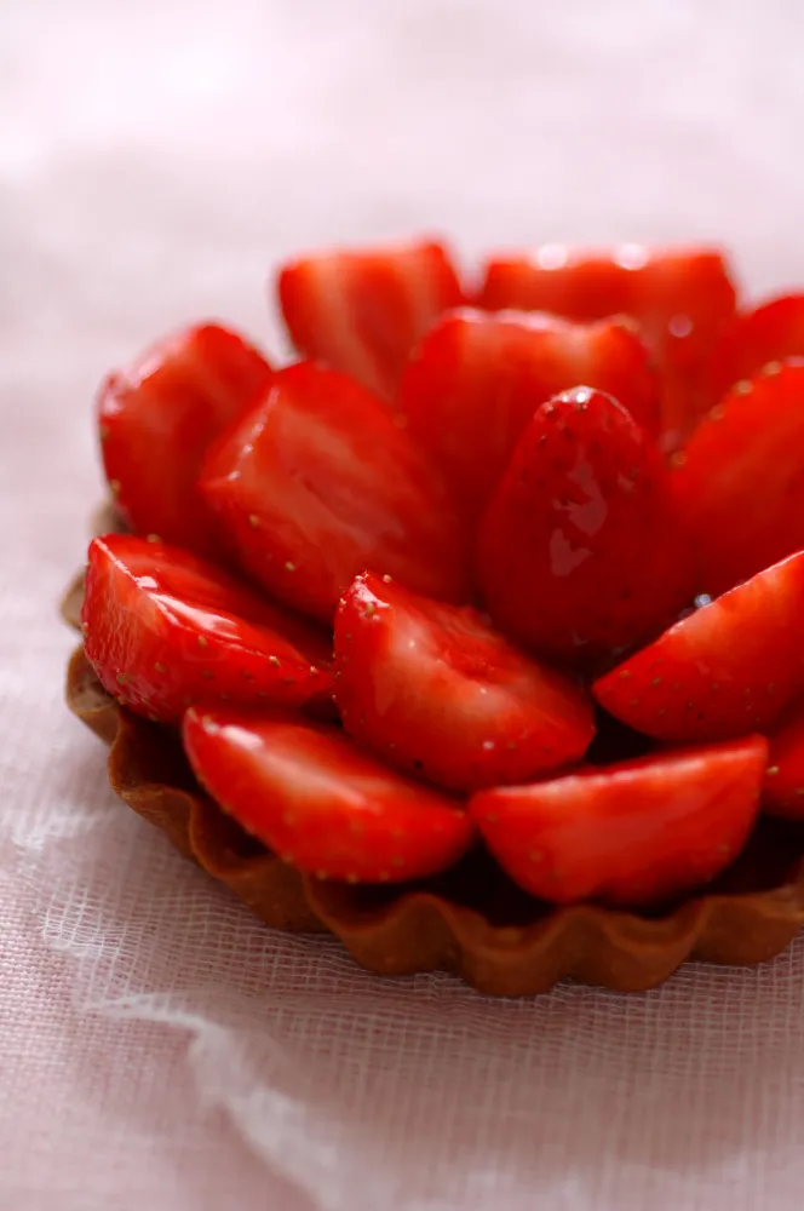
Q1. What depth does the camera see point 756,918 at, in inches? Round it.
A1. The depth is 10 inches.

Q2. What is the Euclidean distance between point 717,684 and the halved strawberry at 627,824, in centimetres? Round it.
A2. 2 centimetres

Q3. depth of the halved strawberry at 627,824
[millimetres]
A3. Somewhere near 244 millimetres.

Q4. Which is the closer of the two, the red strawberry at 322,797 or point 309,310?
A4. I'd say the red strawberry at 322,797.

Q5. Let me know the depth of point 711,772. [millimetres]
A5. 245 millimetres.

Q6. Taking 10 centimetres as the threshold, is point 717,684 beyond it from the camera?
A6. yes

